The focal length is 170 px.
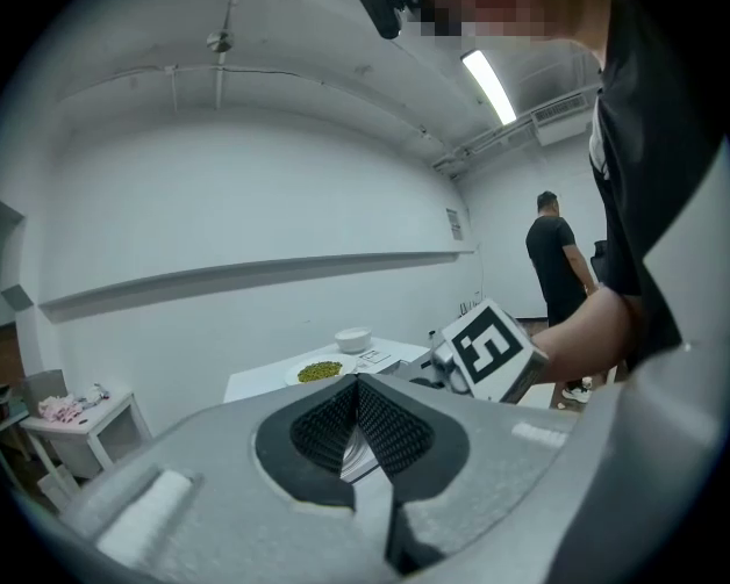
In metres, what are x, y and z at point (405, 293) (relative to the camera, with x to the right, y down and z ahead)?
(0.479, 0.014, 2.074)

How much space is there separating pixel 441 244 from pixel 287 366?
2.583 m

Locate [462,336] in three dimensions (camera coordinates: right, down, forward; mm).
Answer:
(96, 44, 159)

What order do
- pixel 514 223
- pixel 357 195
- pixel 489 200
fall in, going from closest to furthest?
pixel 357 195 < pixel 514 223 < pixel 489 200

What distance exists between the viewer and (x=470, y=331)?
0.153 m

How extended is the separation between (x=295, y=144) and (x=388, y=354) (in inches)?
75.96

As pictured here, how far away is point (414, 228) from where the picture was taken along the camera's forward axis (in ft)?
6.920

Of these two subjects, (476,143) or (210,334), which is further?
(476,143)

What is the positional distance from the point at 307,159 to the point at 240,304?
1.414 m

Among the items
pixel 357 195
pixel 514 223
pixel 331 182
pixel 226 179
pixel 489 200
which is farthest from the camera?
pixel 489 200

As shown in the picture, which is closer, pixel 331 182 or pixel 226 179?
pixel 226 179

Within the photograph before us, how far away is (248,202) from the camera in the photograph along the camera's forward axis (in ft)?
3.538

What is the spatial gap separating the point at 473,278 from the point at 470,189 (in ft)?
6.016

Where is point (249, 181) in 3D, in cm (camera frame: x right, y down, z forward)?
(-89.6, -86.1, 107.9)

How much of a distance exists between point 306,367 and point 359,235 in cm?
144.5

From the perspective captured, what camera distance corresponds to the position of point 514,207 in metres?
2.412

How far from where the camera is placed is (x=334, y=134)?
5.104 feet

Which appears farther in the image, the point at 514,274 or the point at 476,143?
the point at 514,274

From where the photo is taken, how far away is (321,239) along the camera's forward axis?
139.5 cm

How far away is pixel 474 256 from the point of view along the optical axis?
331.7 cm

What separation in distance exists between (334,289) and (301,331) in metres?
0.463

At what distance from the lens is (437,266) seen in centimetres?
252.6

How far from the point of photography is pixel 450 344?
0.547 feet
